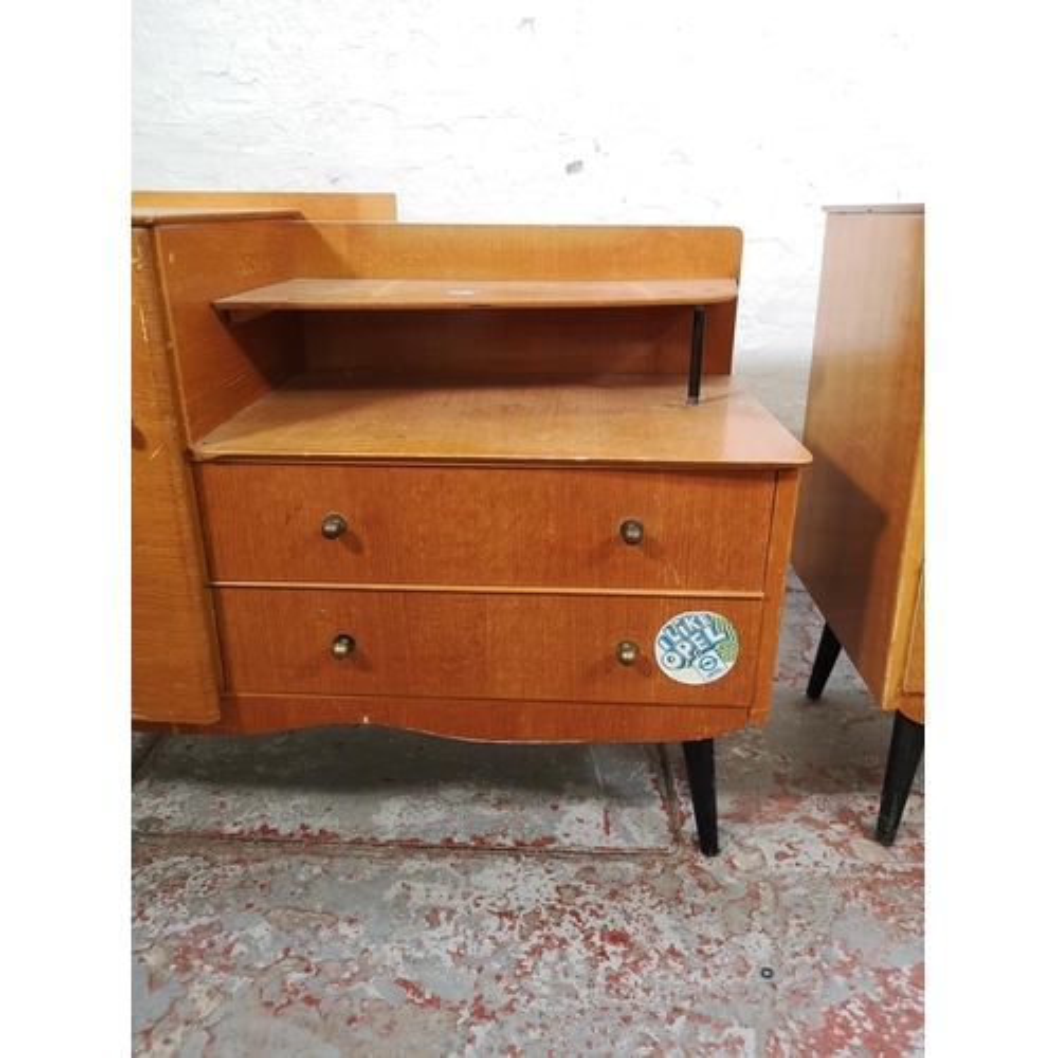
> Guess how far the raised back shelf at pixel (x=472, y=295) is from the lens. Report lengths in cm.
145.1 centimeters
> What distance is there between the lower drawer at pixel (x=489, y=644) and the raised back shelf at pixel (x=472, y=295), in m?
0.446 meters
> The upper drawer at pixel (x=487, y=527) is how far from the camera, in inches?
53.0 inches
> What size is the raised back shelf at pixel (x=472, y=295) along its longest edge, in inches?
26.3 inches
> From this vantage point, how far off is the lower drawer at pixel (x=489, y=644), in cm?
140.2 centimeters
